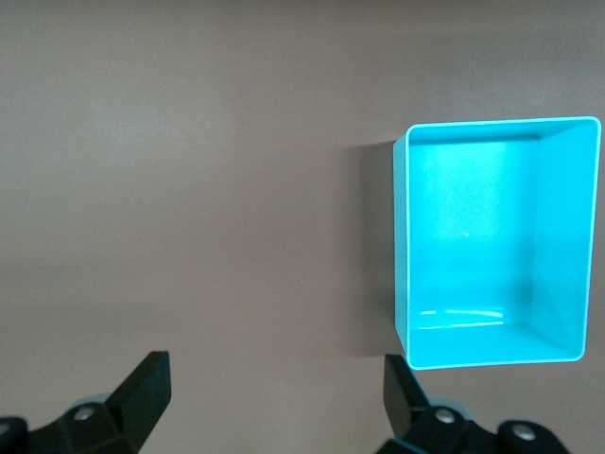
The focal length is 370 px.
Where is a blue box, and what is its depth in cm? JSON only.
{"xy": [496, 196], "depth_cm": 55.3}
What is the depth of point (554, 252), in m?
0.521
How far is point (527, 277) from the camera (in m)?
0.570
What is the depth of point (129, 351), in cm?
58.4
